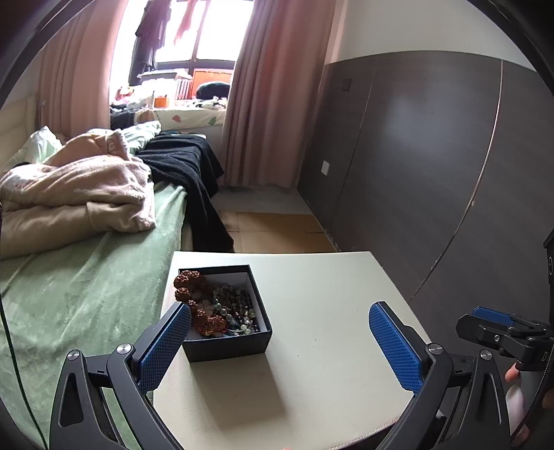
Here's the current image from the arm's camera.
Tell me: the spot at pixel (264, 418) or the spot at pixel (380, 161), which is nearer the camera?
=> spot at pixel (264, 418)
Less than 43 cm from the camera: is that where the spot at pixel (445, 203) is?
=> no
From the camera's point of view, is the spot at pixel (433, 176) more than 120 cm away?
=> no
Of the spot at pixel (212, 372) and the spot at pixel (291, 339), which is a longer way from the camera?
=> spot at pixel (291, 339)
